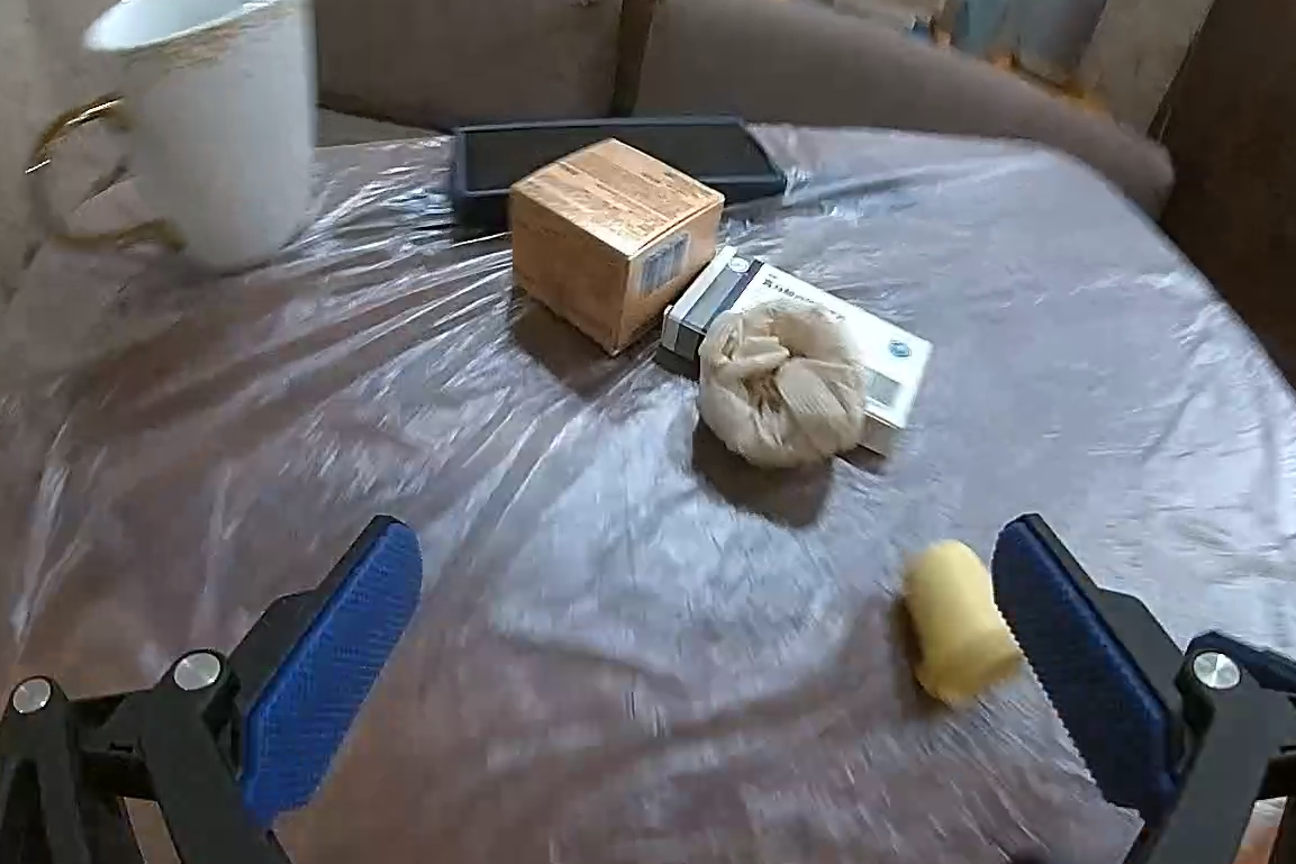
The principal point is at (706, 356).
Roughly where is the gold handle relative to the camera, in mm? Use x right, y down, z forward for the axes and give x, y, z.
[-217, -42, 209]
